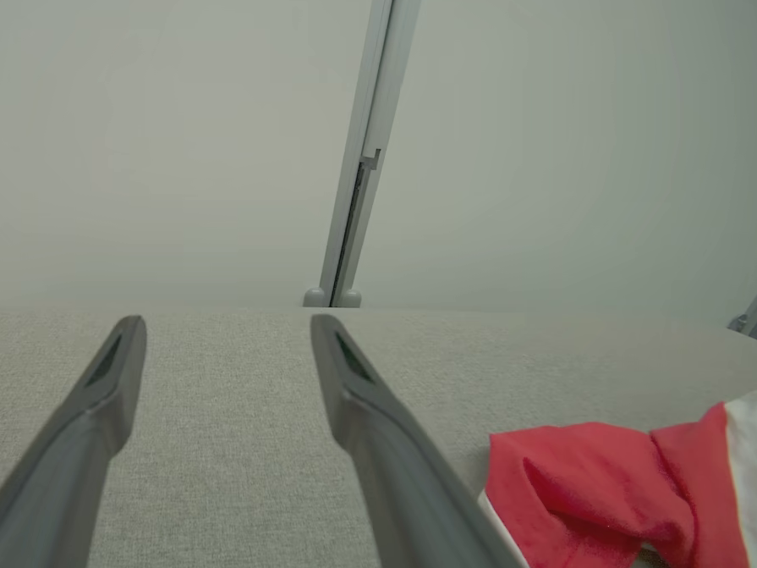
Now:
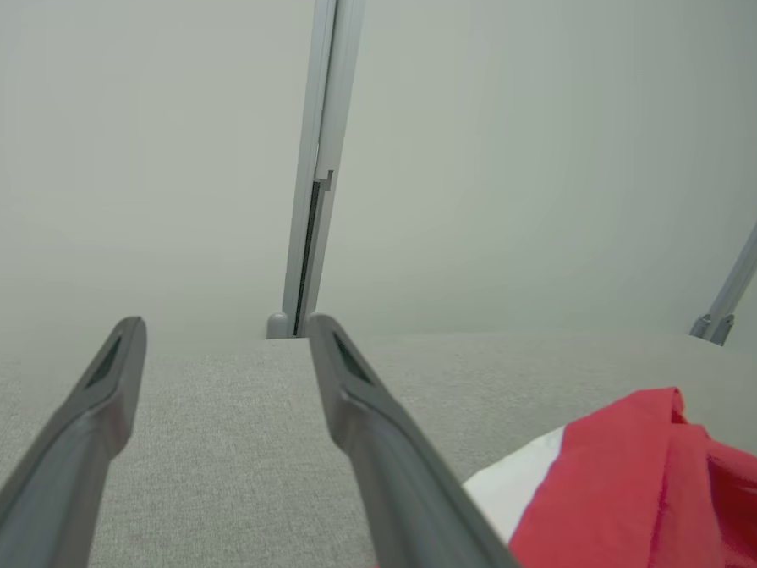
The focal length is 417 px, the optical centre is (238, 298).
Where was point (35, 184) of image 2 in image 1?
[92, 150]
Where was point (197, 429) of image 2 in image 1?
[262, 376]
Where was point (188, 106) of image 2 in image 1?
[243, 79]
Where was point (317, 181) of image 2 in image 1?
[363, 160]
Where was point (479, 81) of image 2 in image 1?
[532, 66]
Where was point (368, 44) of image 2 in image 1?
[424, 24]
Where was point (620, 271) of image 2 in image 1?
[658, 265]
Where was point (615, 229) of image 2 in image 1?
[657, 223]
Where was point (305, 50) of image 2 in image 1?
[362, 27]
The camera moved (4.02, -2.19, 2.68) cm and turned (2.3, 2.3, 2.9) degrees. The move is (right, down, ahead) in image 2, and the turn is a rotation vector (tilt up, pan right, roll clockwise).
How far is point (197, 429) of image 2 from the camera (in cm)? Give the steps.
Same point in image 1: (262, 376)
Lens distortion: small
Corrected for the turn = (262, 376) rotated by (-2.3, -2.3, -2.9) degrees = (250, 392)
Parallax in x = 250 - 197 = 53 px
Pixels from centre = 250 - 238 = 12 px
Depth = (focal length * move right - pixels from centre * move ahead) / parallax = (417 * 4.02 - 12 * 2.68) / 53 = (1676.34 - 32.16) / 53 = 1644.18 / 53 = 31.0 cm
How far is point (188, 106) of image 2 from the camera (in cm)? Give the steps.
Same point in image 1: (243, 79)
Lens distortion: small
Corrected for the turn = (243, 79) rotated by (-2.3, -2.3, -2.9) degrees = (216, 100)
Parallax in x = 216 - 188 = 28 px
Pixels from centre = 216 - 238 = -22 px
Depth = (focal length * move right - pixels from centre * move ahead) / parallax = (417 * 4.02 - (-22) * 2.68) / 28 = (1676.34 - (-58.96)) / 28 = 1735.3 / 28 = 62.0 cm
